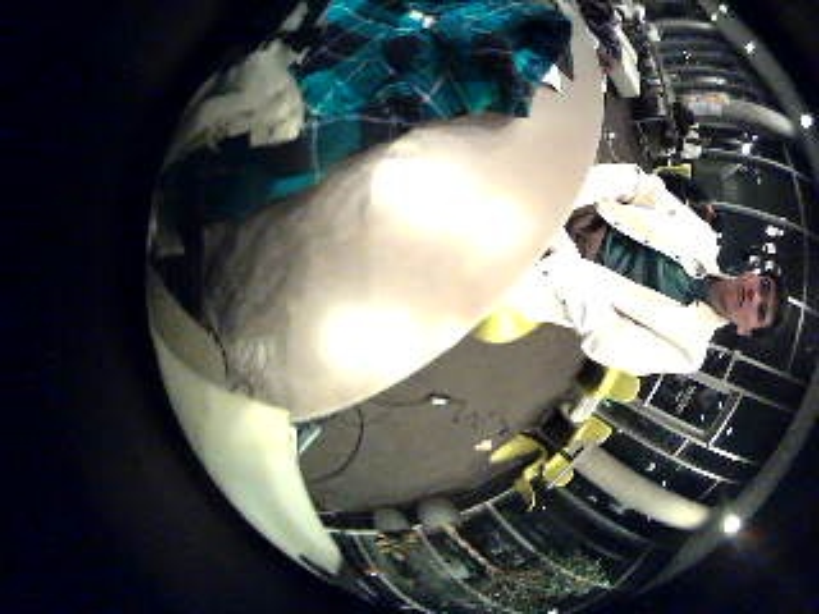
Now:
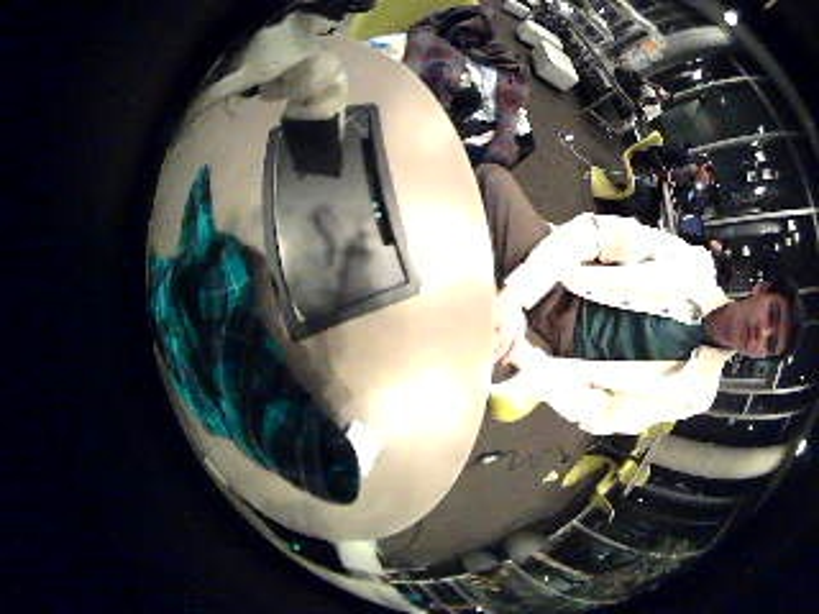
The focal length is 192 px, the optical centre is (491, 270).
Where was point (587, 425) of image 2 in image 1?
[591, 340]
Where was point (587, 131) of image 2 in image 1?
[627, 138]
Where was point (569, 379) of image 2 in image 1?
[596, 277]
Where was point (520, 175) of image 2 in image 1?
hidden
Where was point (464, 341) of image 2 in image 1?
[584, 129]
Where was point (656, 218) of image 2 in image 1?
hidden
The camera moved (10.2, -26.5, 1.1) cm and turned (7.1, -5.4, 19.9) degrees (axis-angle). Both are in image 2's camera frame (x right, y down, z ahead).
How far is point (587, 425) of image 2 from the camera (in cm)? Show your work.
Same point in image 1: (591, 340)
Lens distortion: too large to triangulate
Depth ≈ 34.7 cm
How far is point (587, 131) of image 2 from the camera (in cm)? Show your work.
Same point in image 1: (627, 138)
Lens distortion: too large to triangulate
Depth ≈ 185.5 cm
